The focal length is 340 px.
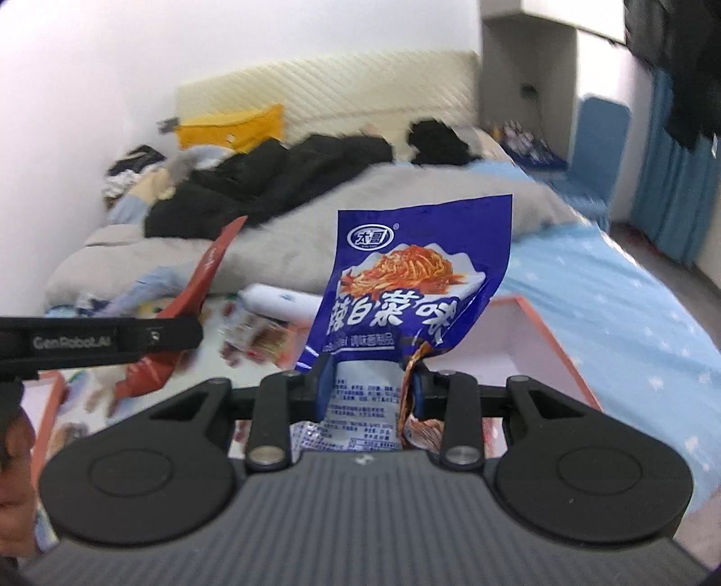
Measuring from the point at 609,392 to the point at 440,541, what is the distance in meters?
0.539

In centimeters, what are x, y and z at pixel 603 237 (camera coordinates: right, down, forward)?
(70.4, -12.8, 79.4)

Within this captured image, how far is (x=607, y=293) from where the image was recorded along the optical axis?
0.600 m

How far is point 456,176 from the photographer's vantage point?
2.848 ft

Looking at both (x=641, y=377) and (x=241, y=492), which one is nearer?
(x=241, y=492)

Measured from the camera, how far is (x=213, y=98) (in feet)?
5.325

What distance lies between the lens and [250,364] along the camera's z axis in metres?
0.542

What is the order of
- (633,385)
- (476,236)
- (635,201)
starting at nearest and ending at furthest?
(476,236) → (633,385) → (635,201)

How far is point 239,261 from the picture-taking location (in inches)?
25.92

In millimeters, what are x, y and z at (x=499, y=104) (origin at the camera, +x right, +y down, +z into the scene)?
(854, -1113, 1782)

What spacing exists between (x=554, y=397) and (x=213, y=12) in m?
2.306

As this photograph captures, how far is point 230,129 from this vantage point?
1.616 meters

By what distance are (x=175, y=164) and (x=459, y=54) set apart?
65.98 inches

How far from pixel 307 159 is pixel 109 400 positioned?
80.9 centimetres

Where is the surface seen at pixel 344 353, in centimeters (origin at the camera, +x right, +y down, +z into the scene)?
(-0.8, 3.1, 14.1)

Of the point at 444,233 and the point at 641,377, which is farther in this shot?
the point at 641,377

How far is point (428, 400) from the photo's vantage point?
9.5cm

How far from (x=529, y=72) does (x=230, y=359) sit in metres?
2.226

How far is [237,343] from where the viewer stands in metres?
0.558

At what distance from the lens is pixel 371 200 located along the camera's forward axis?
2.697ft

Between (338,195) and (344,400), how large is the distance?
2.485ft

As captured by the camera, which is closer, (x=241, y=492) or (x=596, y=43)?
(x=241, y=492)

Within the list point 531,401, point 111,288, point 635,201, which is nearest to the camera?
point 531,401
